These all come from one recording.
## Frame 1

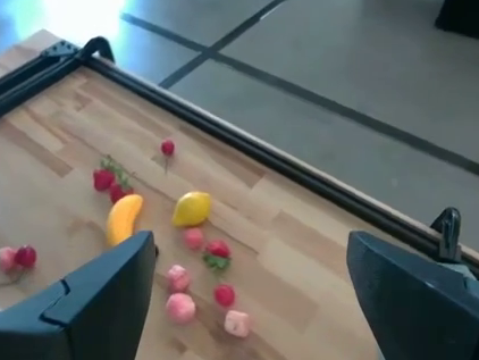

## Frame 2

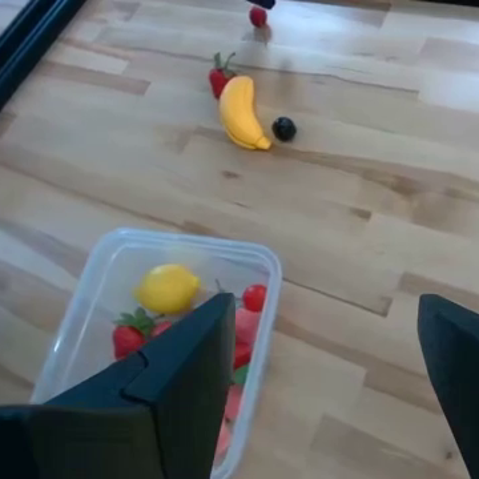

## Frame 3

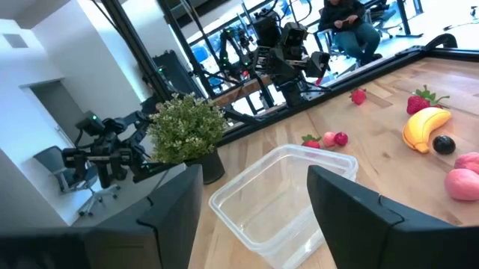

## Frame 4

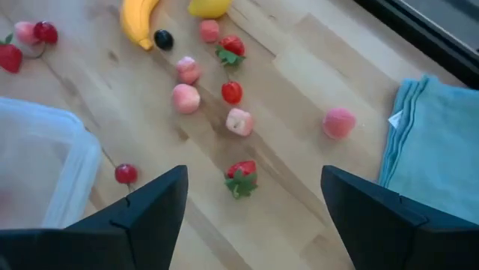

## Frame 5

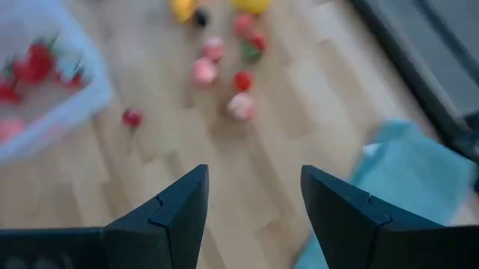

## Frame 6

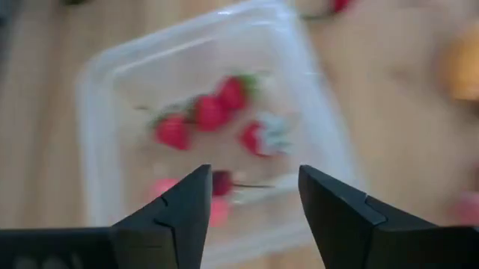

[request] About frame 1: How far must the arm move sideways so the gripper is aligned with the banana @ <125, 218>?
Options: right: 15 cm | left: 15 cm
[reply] left: 15 cm
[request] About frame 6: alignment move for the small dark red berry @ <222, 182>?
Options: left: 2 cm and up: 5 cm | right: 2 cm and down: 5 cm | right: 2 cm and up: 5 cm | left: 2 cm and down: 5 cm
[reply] left: 2 cm and down: 5 cm
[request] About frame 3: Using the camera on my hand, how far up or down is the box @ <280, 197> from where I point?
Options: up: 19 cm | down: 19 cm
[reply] down: 19 cm
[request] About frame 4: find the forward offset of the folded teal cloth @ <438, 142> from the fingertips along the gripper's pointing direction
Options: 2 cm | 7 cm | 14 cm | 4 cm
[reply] 14 cm
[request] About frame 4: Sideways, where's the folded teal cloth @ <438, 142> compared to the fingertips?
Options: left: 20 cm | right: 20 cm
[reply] right: 20 cm
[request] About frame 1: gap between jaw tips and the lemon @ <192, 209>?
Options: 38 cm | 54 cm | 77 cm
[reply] 38 cm
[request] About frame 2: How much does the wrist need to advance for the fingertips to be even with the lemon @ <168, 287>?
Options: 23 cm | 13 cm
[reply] 23 cm
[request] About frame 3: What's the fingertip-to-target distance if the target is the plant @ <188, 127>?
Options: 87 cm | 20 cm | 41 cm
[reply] 41 cm
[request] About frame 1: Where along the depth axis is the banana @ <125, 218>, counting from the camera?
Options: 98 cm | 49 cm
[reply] 49 cm
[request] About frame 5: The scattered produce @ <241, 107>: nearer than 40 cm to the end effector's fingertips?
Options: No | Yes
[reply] Yes
